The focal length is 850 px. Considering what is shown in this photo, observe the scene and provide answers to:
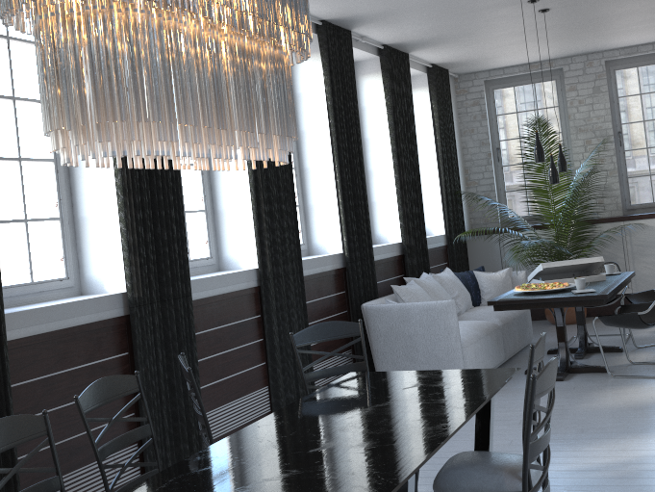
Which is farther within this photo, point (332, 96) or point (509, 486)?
point (332, 96)

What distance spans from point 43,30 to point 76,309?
2.77 metres

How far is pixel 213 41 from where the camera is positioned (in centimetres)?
232

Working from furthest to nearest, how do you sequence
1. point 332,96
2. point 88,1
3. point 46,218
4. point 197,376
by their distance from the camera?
point 332,96 → point 197,376 → point 46,218 → point 88,1

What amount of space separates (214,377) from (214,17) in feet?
12.3

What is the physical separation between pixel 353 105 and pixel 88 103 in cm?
618

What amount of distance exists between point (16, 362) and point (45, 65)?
251 centimetres

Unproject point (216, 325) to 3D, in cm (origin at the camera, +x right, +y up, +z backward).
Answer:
(-75, -54, -575)

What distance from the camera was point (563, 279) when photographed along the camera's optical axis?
7833 mm

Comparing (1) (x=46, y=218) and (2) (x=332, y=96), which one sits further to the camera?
(2) (x=332, y=96)

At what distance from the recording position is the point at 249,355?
6.10 m

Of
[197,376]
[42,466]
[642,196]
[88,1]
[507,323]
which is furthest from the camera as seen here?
[642,196]

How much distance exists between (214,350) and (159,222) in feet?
3.42

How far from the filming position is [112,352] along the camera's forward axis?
4.77 m

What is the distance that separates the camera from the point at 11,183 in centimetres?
466

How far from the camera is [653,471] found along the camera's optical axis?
460 cm

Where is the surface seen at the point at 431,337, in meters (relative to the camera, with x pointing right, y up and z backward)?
(0.84, -0.74, -6.99)

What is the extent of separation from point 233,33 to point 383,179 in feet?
22.2

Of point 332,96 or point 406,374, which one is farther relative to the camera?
point 332,96

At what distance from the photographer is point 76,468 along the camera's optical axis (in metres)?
4.45

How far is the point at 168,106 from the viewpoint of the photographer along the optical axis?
2099mm

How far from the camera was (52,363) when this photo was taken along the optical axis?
435cm

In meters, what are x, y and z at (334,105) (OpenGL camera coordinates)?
(0.06, 1.26, -7.61)
